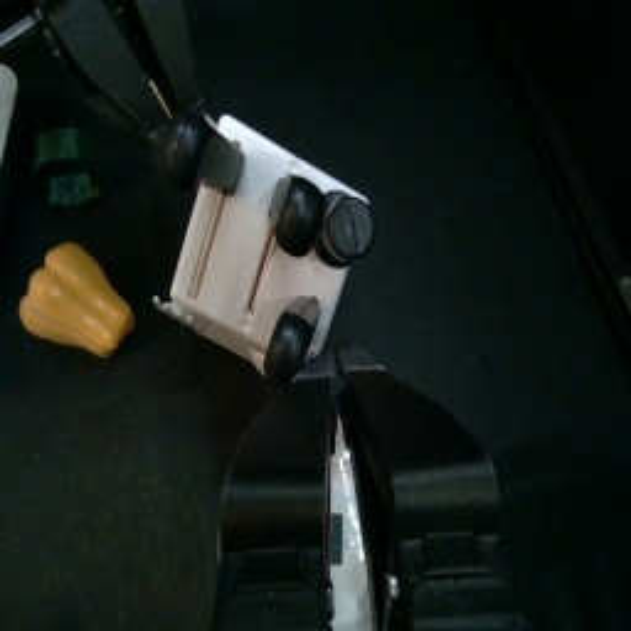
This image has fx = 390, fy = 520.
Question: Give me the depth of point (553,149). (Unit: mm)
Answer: I'd estimate 382 millimeters.

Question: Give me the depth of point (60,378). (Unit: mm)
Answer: I'd estimate 265 millimeters.

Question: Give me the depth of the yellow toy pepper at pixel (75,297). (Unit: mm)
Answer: I'd estimate 242 millimeters.

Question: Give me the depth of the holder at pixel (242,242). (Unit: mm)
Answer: I'd estimate 163 millimeters.

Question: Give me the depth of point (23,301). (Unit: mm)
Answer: I'd estimate 246 millimeters.

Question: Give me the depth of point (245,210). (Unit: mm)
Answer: I'd estimate 162 millimeters.

